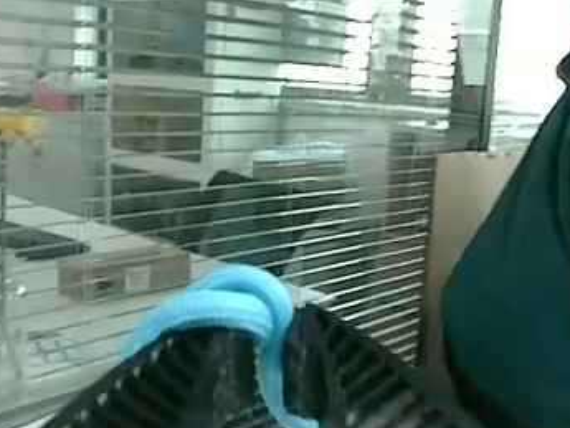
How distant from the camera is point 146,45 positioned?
2.452ft

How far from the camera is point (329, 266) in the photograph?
965 millimetres

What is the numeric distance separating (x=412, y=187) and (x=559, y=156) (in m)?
0.28

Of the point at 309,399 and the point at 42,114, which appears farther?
the point at 42,114

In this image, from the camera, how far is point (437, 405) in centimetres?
10.4

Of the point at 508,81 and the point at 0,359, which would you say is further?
the point at 508,81

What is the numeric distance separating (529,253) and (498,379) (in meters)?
0.15

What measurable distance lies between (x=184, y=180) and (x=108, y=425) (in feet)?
2.33

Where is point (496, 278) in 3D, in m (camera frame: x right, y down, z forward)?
(0.247, 0.075, 0.862)

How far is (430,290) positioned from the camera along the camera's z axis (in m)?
1.07

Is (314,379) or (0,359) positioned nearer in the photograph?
(314,379)

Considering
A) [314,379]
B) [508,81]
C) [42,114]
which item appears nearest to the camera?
[314,379]

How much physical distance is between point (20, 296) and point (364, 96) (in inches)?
19.53

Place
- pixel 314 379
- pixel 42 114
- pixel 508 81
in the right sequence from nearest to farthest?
pixel 314 379
pixel 42 114
pixel 508 81

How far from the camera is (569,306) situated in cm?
78.8

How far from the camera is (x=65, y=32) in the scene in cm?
68.7

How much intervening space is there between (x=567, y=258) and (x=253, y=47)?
0.41 meters

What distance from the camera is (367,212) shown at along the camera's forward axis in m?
1.00

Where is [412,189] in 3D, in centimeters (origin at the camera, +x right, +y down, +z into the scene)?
(18.1, -3.5, 105.0)

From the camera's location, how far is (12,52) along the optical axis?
658 millimetres

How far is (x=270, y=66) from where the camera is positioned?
33.85 inches

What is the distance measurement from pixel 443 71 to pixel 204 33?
420mm

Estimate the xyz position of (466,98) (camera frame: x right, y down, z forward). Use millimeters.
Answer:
(273, -174, 1111)
